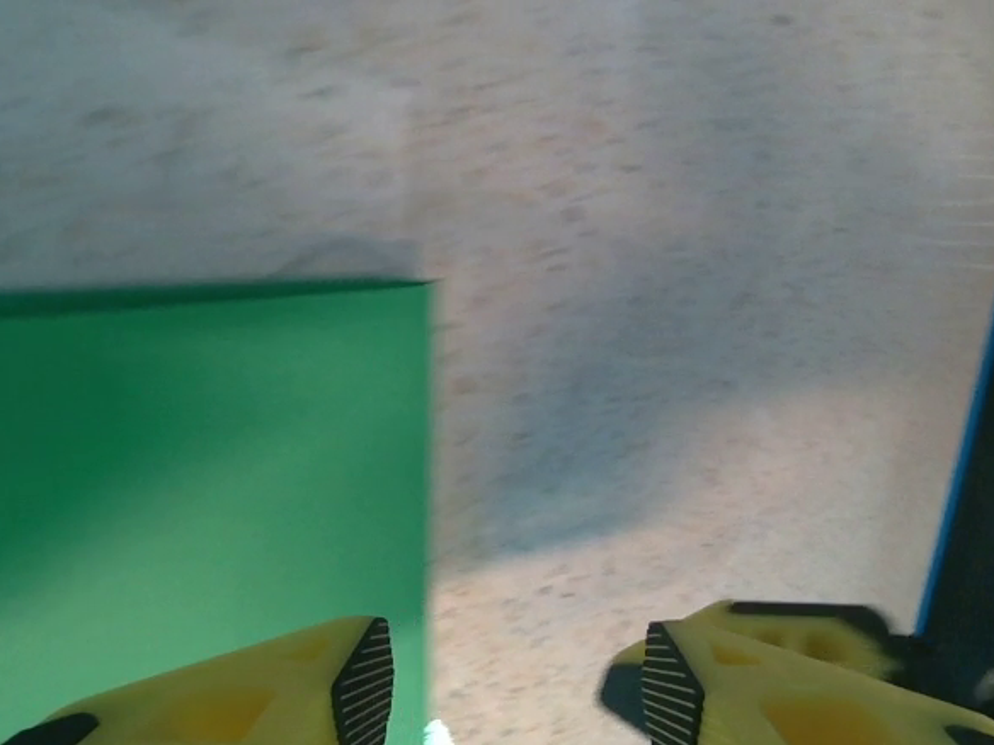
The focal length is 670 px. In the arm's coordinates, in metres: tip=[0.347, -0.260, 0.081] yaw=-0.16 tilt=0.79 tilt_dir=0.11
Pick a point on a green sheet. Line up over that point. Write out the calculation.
Green sheet: at (196, 468)
Going straight down, the gripper lands at: (300, 508)
Offset right in the picture ≈ -0.019 m
Offset up in the picture ≈ 0.014 m
Picture right, in the arm's axes = (cos(yaw), sin(yaw)) = (cos(-0.16), sin(-0.16)) = (0.987, -0.159)
Picture up, in the arm's axes = (-sin(yaw), cos(yaw)) = (0.159, 0.987)
Move = offset right * picture right + offset up * picture up = -0.019 * (0.987, -0.159) + 0.014 * (0.159, 0.987) = (-0.017, 0.017) m
New position = tip + move = (0.347, -0.260) + (-0.017, 0.017) = (0.330, -0.243) m
Length of the move = sqrt((-0.017)^2 + 0.017^2) = 0.024 m
Already lined up (within 0.02 m)? 0.024 >= 0.02, so no
